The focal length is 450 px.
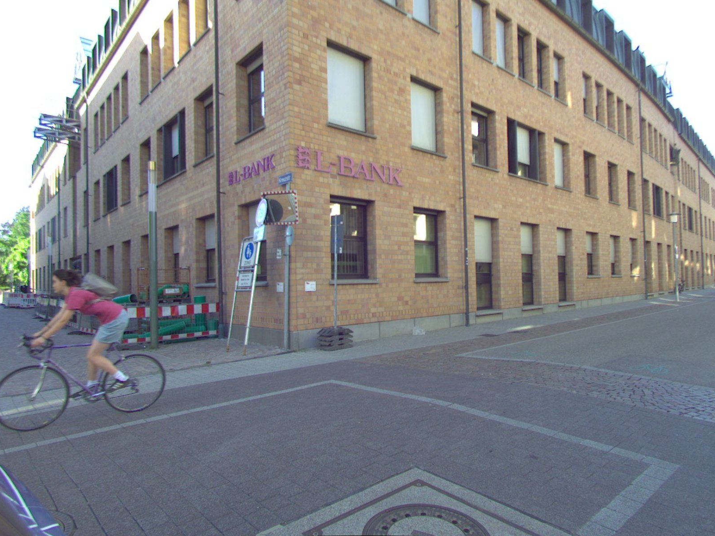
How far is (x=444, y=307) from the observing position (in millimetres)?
13441

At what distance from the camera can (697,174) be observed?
4235 cm

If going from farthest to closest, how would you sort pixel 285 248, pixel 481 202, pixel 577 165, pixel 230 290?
pixel 577 165 > pixel 481 202 > pixel 230 290 > pixel 285 248

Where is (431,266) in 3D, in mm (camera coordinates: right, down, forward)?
(2344, -26, 14039)

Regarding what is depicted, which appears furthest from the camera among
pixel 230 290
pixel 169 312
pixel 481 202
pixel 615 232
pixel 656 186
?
pixel 656 186

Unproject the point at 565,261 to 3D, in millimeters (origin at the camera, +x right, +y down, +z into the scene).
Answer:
(9299, -299, 19769)

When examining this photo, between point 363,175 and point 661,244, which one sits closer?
point 363,175

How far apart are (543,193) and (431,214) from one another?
683 centimetres

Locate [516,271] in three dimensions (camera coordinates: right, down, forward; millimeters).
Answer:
(5866, 132, 16307)

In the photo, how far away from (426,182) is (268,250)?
17.2 ft

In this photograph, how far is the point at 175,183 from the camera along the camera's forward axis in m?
15.7

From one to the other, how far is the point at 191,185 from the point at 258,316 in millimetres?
5786

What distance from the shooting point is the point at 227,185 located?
40.6ft

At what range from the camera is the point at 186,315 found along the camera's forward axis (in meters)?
11.8

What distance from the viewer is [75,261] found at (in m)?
32.1

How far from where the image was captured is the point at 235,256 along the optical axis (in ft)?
39.6

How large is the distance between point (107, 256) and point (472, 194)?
62.2ft

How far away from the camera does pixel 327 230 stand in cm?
1065

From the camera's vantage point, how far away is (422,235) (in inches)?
540

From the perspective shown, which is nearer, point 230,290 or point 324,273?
point 324,273

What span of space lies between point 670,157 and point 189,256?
118 ft

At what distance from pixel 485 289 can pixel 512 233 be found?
2293mm
